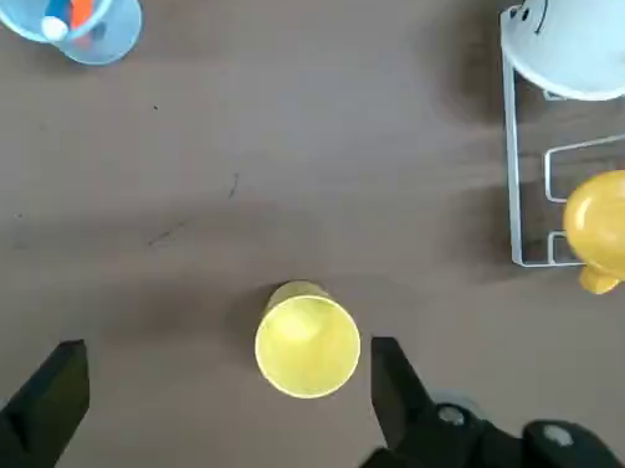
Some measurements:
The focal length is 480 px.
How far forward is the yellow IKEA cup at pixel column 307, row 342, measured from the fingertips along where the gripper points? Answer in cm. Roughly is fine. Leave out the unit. 23
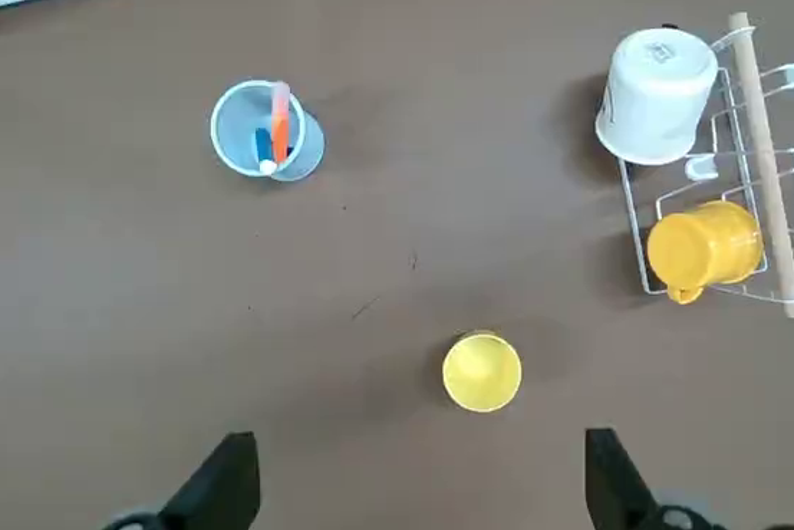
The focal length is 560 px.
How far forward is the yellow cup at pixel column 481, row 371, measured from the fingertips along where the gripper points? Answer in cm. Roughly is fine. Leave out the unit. 41
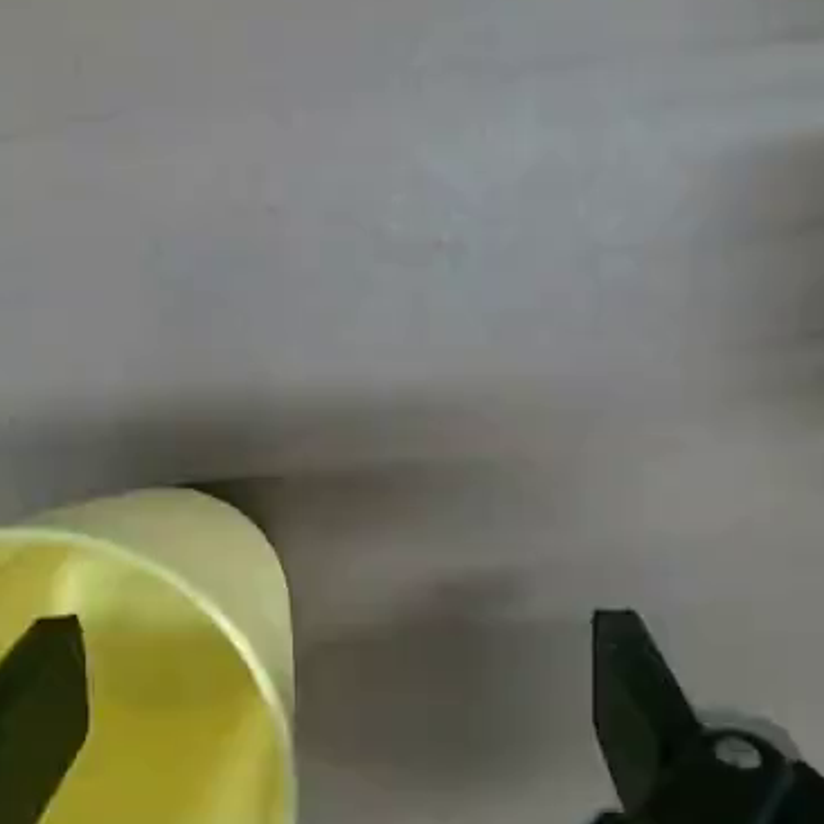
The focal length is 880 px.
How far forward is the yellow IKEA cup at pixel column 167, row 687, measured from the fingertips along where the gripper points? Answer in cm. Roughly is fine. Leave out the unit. 4
